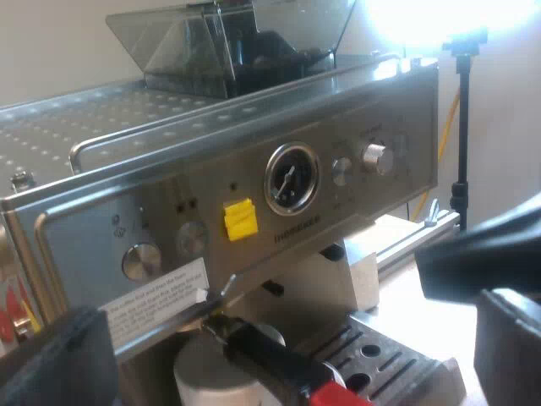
the spot at pixel 392,127 vs the spot at pixel 122,235 nearer: the spot at pixel 122,235
the spot at pixel 341,106 observed depth: 321 mm
the spot at pixel 71,216 → the spot at pixel 114,257 length: 29 mm
point-to-point distance the spot at pixel 392,127–the spot at pixel 122,235: 209 mm
Distance (the spot at pixel 150,227, the spot at pixel 140,197): 16 mm
the spot at pixel 140,197 z-depth: 241 mm
